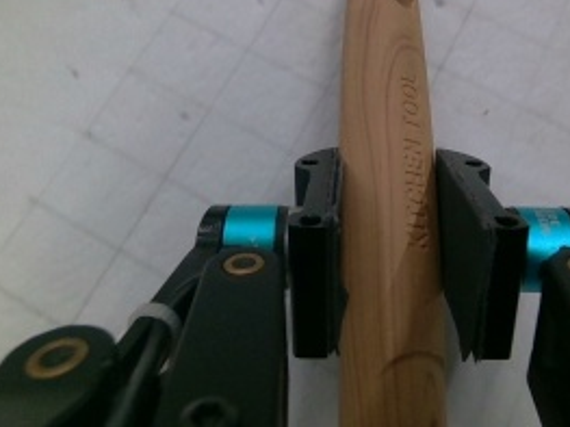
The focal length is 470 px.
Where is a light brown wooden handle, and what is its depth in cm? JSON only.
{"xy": [386, 176], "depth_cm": 8.5}
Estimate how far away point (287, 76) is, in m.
0.123
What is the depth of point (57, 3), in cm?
12.7
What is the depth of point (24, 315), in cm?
10.5
